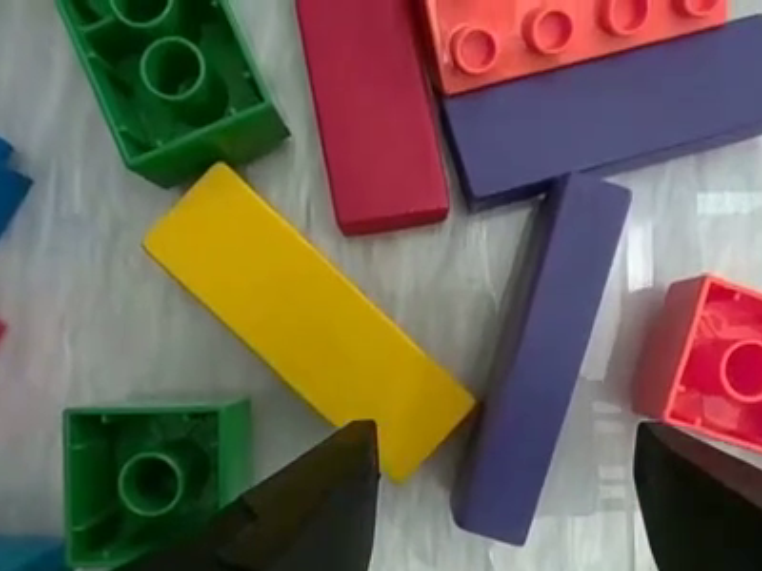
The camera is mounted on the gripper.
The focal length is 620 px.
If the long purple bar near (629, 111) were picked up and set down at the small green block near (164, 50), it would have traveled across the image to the left.
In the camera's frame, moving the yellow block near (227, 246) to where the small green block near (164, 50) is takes 1 cm left, 4 cm up and 1 cm back.
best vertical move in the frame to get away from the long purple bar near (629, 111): down
